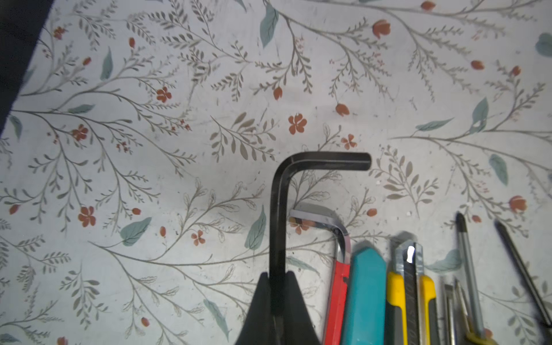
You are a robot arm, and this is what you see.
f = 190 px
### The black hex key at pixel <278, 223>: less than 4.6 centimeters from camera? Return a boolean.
False

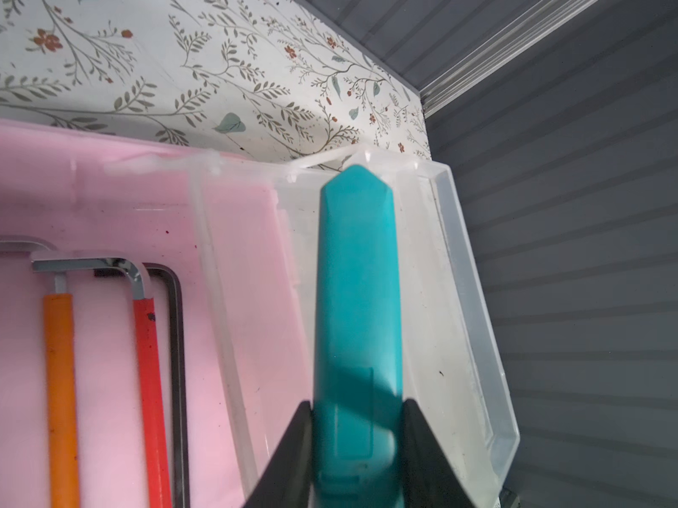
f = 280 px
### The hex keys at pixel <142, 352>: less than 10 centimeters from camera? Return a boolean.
False

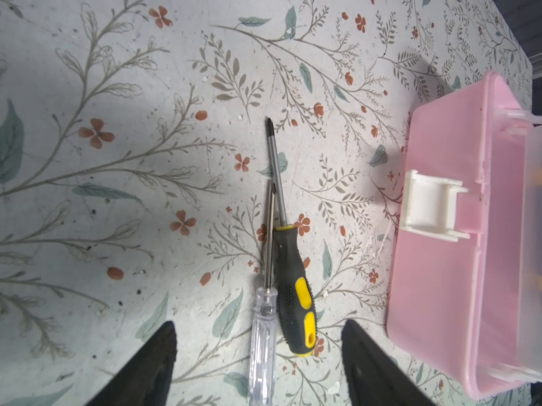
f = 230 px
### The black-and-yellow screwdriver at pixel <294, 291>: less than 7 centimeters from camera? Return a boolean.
False

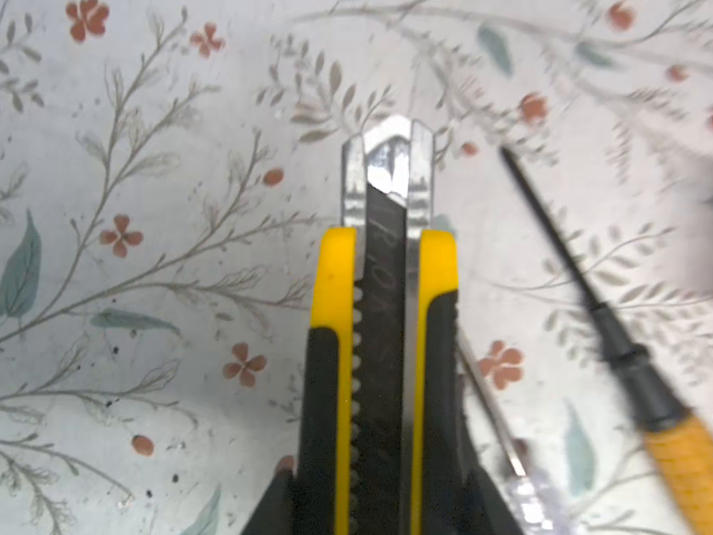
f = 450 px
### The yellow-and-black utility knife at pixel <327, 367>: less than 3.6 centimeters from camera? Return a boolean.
False

